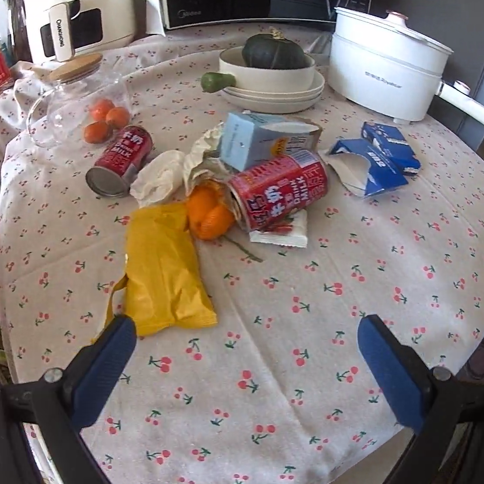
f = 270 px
1. The yellow snack bag less wide than 100 mm? Return a boolean.
True
2. How far back from the lens is the yellow snack bag?
195 mm.
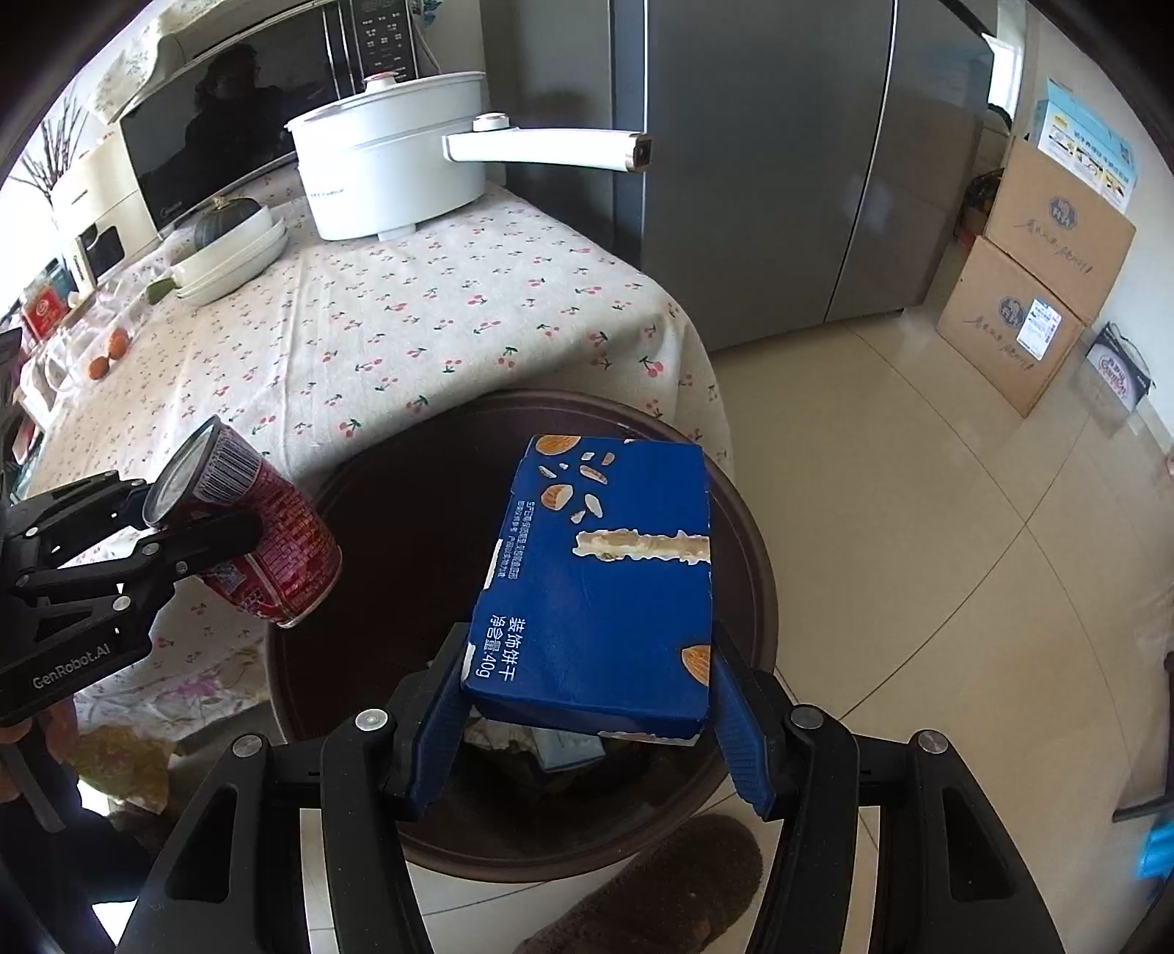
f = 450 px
3. The box at (x=588, y=634) less wide than 20 mm? Return a boolean.
False
4. How far back from the lens is the box at (x=588, y=634)?
104 mm.
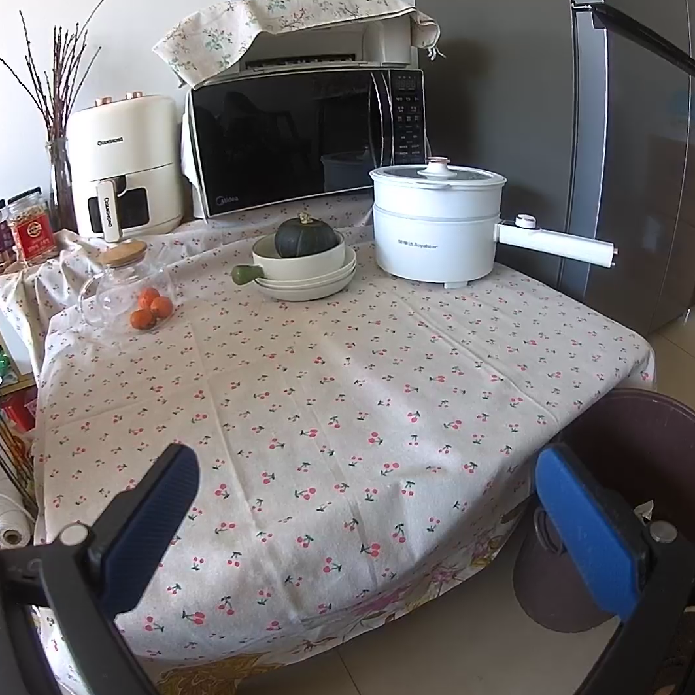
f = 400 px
5. How far back from the lens is the white electric pot at (x=440, y=229)?
596 mm.
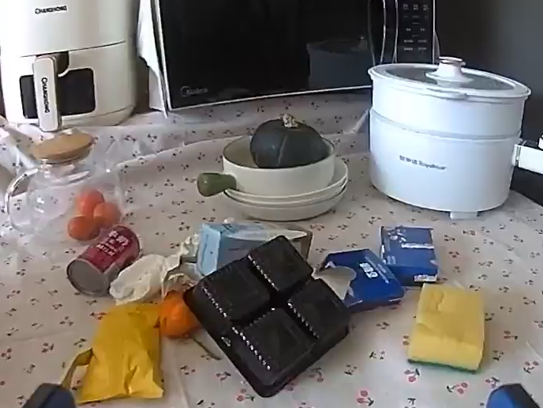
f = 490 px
6. How far back from the lens is the dark green squash?
613 mm.
